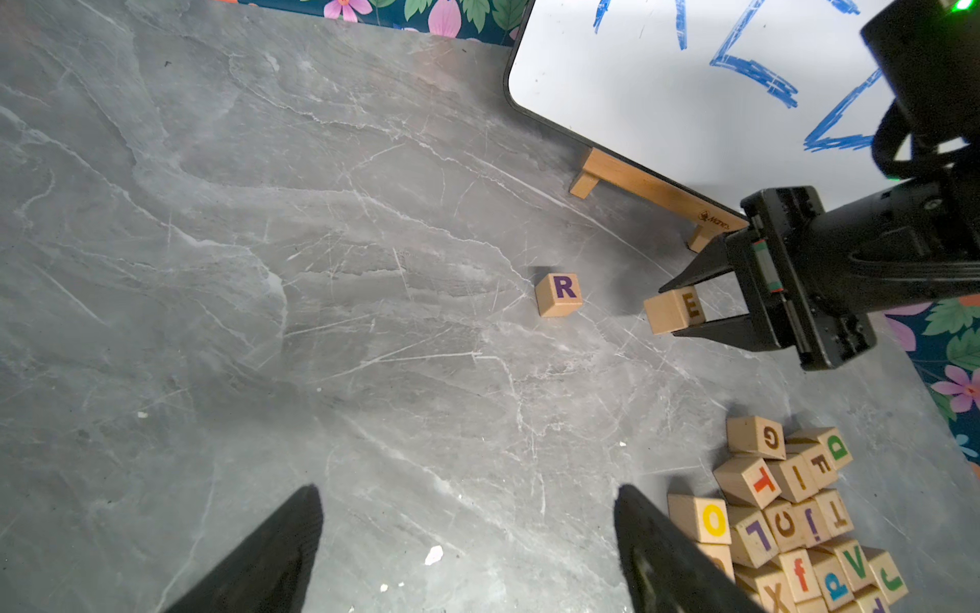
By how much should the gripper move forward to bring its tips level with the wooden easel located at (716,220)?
Still 299mm.
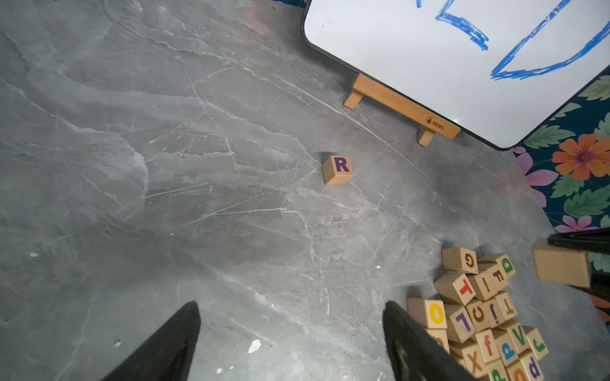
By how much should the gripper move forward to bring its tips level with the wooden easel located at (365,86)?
Still 297mm.
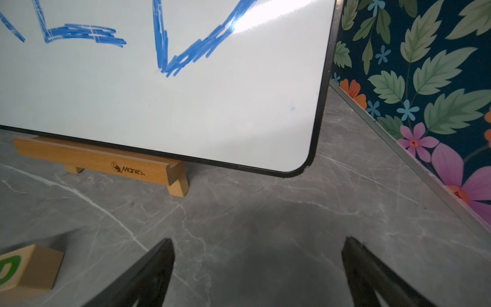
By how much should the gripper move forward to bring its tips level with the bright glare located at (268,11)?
Still 81mm.
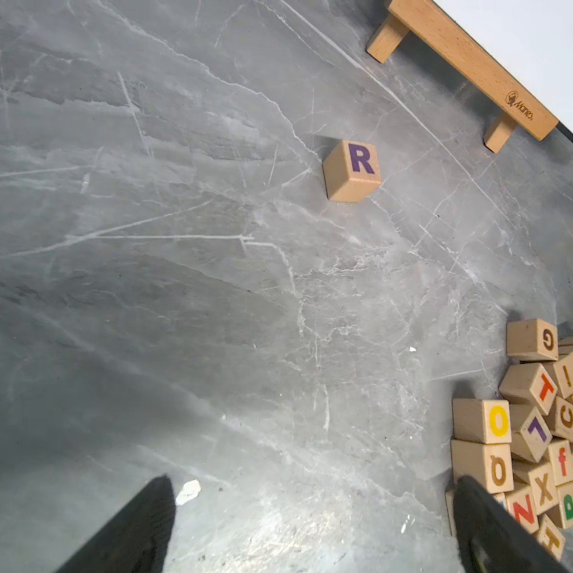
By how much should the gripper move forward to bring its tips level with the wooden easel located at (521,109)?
Still 294mm.
